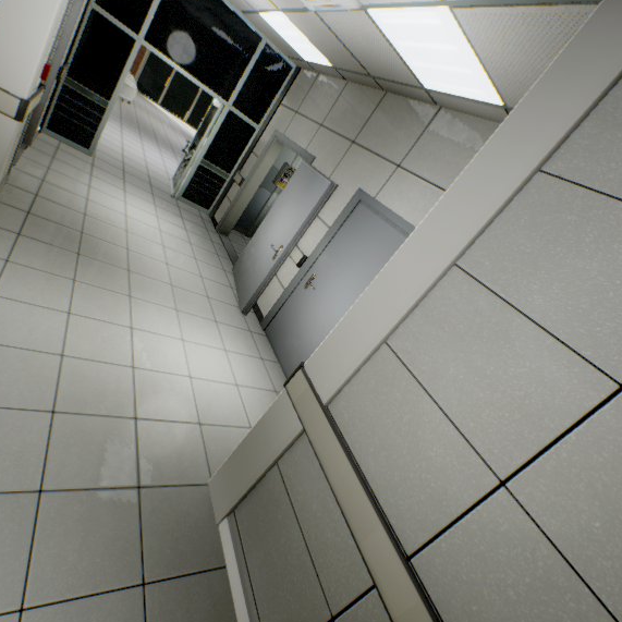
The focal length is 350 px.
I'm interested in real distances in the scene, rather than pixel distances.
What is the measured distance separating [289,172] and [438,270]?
6.34 meters

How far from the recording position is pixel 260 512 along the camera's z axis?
205 centimetres

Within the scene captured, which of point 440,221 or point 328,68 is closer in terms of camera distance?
point 440,221

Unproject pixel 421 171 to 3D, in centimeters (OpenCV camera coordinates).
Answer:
(111, -142, 351)

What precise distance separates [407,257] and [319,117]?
4.41 metres

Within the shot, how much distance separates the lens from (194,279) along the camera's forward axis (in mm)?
4634

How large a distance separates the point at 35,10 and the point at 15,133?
0.96 m

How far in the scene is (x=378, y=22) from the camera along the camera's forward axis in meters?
2.81

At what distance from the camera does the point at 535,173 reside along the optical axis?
1438 mm

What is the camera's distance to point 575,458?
1131mm

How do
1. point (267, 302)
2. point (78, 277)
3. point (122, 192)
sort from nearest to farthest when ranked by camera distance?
point (78, 277)
point (267, 302)
point (122, 192)

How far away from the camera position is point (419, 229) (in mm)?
1740

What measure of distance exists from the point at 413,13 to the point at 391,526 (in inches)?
123

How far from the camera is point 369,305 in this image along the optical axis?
1.84m

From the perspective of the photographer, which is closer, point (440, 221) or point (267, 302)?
point (440, 221)

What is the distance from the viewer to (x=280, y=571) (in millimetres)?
1831

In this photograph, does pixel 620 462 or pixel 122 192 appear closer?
pixel 620 462

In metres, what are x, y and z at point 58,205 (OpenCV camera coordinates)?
(-2.99, -1.25, 3.98)

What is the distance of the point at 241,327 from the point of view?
14.4 ft

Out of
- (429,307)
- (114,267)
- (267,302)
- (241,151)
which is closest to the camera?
(429,307)

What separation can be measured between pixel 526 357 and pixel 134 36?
6.75 m

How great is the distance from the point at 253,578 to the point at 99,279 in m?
2.91

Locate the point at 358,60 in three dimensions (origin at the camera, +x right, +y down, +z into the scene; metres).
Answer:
(0.54, -2.87, 3.88)
